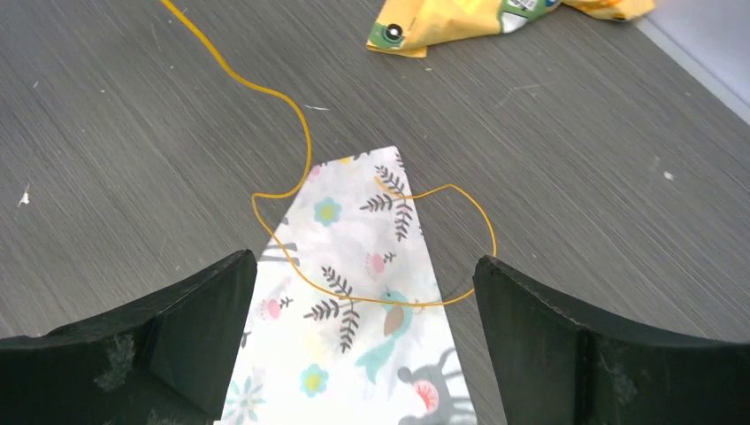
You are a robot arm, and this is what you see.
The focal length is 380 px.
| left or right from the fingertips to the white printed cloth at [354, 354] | Left |
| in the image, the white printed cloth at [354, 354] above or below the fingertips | Below |
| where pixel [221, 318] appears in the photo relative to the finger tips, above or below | Below |
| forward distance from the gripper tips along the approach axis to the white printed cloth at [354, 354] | 40 millimeters |
